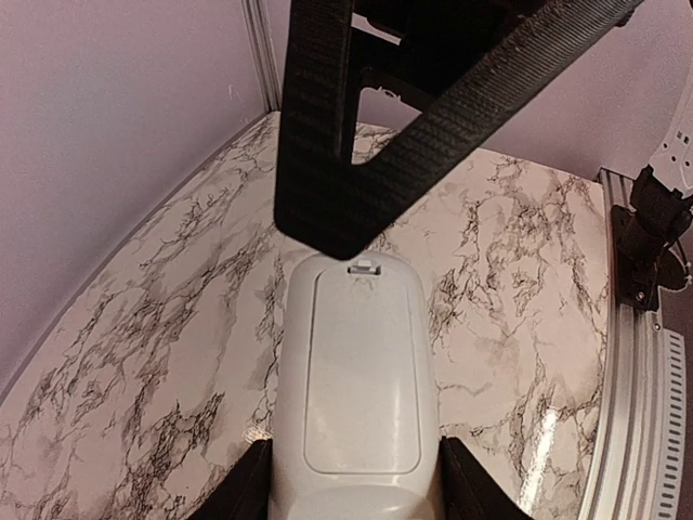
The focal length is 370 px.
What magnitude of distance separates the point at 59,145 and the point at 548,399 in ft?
2.327

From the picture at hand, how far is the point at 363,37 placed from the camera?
0.109 m

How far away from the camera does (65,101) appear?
1.239 ft

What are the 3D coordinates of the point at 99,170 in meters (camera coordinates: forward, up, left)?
(0.472, 0.154, 0.404)

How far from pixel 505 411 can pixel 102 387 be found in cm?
46.7

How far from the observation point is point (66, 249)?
1.486ft

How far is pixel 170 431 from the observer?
33.3cm

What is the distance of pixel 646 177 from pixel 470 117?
446mm

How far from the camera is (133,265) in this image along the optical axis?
49.4 centimetres

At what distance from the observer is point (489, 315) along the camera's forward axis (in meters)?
0.398

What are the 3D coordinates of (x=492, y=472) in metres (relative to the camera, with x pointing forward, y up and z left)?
(0.288, -0.191, -0.130)

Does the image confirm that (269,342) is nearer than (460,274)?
Yes

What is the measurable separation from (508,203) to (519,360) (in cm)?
26.0

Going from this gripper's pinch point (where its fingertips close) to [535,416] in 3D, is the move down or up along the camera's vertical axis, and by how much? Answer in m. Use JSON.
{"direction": "down", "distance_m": 0.097}

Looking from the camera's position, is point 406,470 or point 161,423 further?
point 161,423

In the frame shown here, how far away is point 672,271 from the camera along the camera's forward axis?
1.328ft

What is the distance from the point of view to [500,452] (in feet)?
0.982

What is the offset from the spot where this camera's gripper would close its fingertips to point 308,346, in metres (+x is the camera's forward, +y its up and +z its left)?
(0.002, 0.032, 0.013)

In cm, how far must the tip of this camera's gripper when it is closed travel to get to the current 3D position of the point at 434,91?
11.5

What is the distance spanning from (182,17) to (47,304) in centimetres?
53.7

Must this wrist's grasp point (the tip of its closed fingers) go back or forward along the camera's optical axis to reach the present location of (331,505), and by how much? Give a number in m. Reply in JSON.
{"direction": "back", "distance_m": 0.023}

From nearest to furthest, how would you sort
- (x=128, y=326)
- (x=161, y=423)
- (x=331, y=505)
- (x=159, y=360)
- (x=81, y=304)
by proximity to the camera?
(x=331, y=505) → (x=161, y=423) → (x=159, y=360) → (x=128, y=326) → (x=81, y=304)

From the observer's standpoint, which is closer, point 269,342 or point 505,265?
point 269,342

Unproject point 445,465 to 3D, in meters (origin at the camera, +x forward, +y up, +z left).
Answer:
(0.082, -0.050, -0.023)

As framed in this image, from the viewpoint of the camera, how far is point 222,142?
27.48 inches

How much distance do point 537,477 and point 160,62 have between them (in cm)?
78.2

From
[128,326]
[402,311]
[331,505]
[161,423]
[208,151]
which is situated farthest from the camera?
[208,151]
